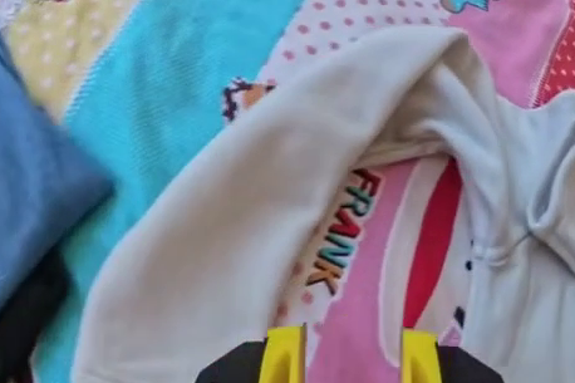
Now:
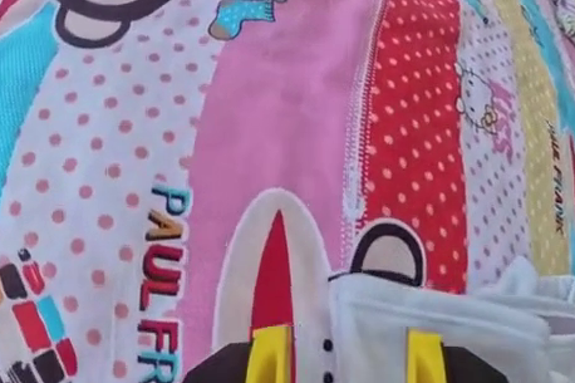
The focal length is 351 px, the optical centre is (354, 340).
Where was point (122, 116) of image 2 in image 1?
[376, 32]
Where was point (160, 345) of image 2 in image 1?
[362, 186]
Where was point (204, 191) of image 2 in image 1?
hidden
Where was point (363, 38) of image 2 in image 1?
[546, 46]
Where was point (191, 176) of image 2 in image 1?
hidden
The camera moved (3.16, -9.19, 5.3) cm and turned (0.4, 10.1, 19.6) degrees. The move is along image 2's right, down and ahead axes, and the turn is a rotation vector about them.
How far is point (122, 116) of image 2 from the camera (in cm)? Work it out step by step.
In image 1: (376, 32)
Lens distortion: too large to triangulate
Depth by eye ~ 14.7 cm
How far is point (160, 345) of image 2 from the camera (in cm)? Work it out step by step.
In image 1: (362, 186)
Lens distortion: too large to triangulate
Depth by eye ~ 16.1 cm
